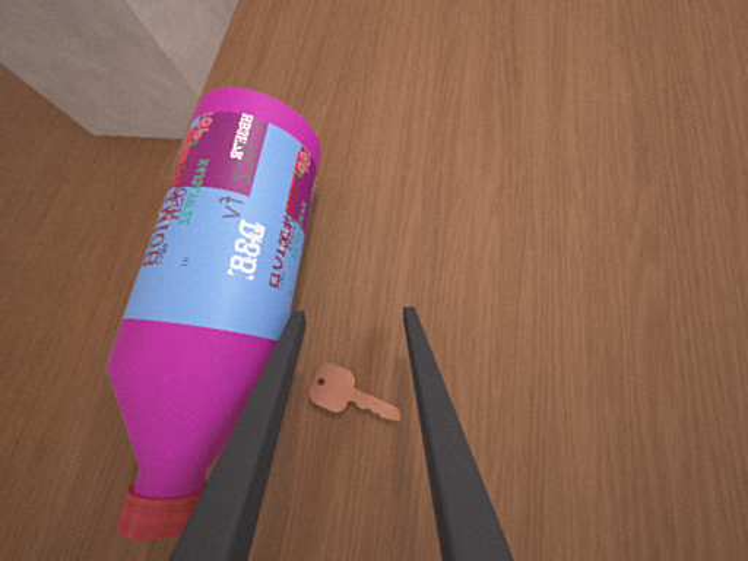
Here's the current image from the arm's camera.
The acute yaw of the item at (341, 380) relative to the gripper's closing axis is 25°.
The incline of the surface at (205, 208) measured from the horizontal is 10°.
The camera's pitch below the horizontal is 71°.
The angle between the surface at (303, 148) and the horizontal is 72°.
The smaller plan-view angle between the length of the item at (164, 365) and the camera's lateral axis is 83°.
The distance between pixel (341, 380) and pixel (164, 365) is 3.3 inches.
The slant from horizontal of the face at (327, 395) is 0°.
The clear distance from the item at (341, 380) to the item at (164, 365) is 0.8 inches.
